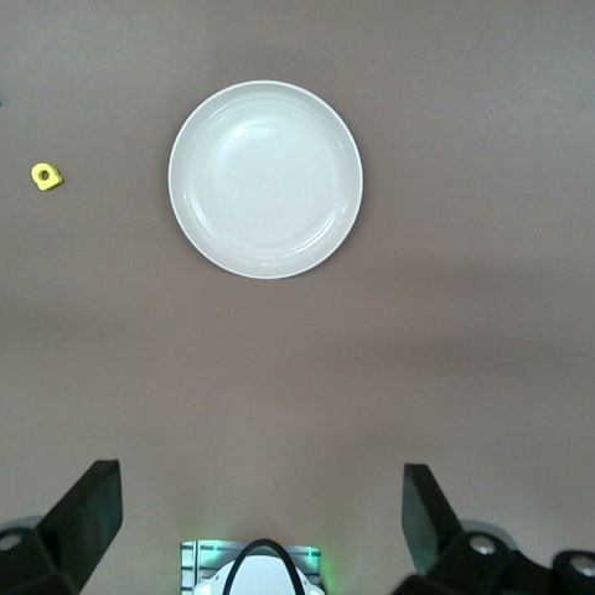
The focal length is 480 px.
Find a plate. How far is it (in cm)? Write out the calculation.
Position in the image: (265, 179)
Opposite edges: (265, 81), (265, 278)
Span in pixels = 278 - 81 = 197 px
Actual span: about 19.9 cm
Distance = focal length * actual span / span in pixels = 480 * 19.9 / 197 = 48.5 cm
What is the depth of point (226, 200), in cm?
51.4
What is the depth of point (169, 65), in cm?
47.6
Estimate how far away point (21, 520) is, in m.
0.649
